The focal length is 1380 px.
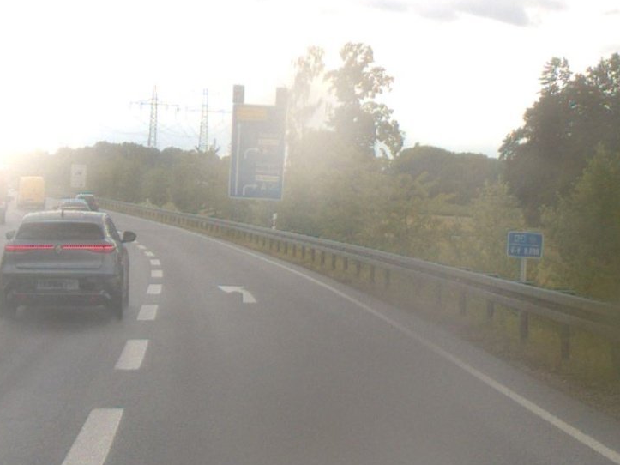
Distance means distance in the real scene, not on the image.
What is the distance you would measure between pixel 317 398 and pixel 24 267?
7524 millimetres

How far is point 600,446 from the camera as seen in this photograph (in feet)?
30.9

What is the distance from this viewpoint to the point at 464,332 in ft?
60.7

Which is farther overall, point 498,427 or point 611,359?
point 611,359

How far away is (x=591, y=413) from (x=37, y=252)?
30.7 ft

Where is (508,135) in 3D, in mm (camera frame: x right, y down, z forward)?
(2827, -1318, 20009)

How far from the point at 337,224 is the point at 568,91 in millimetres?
44820

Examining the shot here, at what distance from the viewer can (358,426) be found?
10151mm

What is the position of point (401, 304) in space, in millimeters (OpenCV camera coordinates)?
(1551, 1152, 23655)

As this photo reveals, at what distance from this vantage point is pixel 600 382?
13103 mm

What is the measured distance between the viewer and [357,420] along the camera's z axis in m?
10.6

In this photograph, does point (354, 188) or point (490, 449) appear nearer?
point (490, 449)

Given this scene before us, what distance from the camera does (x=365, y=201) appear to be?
5691 cm

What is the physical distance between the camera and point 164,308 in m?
22.4

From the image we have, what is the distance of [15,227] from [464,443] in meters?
10.0

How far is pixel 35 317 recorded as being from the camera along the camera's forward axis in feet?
59.8

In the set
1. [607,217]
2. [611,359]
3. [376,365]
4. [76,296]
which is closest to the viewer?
[376,365]

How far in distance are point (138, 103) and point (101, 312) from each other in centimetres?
5227

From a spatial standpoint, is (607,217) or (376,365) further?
(607,217)

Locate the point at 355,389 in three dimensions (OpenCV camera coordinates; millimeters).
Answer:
(404, 1326, 12393)

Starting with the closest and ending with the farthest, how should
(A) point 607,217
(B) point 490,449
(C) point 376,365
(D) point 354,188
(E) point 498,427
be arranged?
(B) point 490,449
(E) point 498,427
(C) point 376,365
(A) point 607,217
(D) point 354,188

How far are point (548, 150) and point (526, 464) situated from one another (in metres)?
11.5

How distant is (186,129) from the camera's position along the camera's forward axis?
7028 centimetres
